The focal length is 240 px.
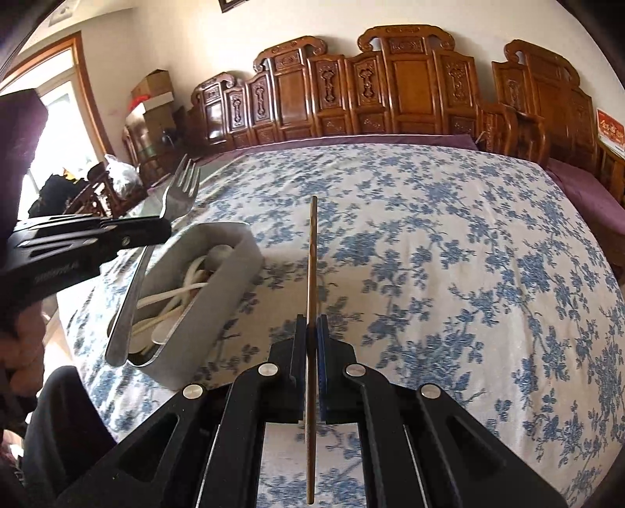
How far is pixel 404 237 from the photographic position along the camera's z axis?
11.36 inches

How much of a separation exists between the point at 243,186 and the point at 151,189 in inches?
53.43

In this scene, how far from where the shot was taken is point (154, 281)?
0.269 metres

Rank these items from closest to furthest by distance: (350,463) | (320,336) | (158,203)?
(320,336), (350,463), (158,203)

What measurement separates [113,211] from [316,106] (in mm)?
1493

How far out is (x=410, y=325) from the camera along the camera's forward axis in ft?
0.652

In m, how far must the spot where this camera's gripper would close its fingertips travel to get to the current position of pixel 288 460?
0.110

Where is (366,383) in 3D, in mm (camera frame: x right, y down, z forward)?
(18, 39, 71)

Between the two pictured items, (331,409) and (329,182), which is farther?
(329,182)

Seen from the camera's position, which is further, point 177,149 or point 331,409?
point 177,149

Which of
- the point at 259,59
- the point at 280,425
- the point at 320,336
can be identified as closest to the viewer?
the point at 320,336

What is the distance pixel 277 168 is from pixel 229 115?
1.302 meters

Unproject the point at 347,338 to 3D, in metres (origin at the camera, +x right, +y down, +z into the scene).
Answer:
(0.032, 0.066, 0.204)

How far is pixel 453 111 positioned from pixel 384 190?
979 millimetres

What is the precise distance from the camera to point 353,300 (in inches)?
9.26

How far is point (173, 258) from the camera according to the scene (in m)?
0.297

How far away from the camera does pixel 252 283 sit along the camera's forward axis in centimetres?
28.5

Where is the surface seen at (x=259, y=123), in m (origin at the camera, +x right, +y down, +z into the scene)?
(-0.341, -0.939, 1.386)

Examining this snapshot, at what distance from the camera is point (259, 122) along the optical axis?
4.547 ft

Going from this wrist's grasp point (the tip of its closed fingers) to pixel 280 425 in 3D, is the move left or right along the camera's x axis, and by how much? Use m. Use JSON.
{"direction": "left", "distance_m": 0.025}

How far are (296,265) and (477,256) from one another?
0.726 ft

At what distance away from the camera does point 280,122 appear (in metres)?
1.327

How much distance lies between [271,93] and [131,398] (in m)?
1.634

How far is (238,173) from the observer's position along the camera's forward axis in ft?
2.134

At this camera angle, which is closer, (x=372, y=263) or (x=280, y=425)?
(x=280, y=425)

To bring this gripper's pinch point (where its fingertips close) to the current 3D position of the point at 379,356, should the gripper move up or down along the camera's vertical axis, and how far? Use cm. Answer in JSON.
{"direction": "down", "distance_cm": 4.1}

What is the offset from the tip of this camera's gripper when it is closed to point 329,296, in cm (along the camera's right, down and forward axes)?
(1.8, -0.4, 11.7)
